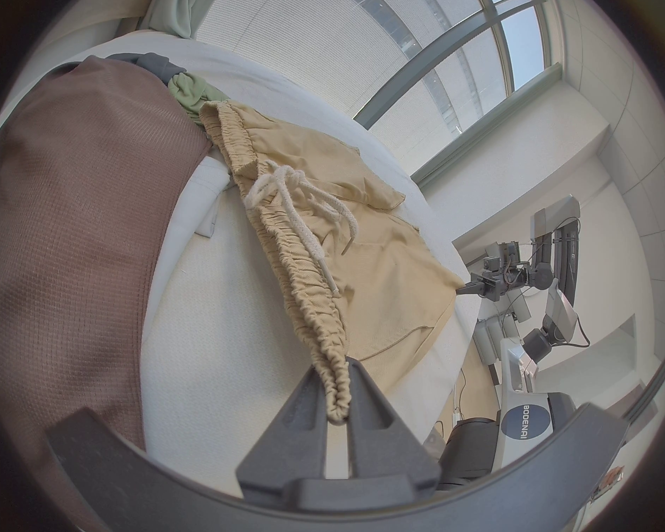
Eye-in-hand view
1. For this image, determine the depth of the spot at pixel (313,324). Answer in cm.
Looks like 7.8 cm.
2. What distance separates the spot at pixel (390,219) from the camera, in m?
I'd say 0.368 m.
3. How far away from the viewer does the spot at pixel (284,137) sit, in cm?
About 18.5 cm.
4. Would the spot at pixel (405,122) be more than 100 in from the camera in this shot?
No
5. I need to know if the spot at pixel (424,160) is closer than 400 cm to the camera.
Yes
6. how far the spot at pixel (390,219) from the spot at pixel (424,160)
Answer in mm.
Approximately 1975 mm.
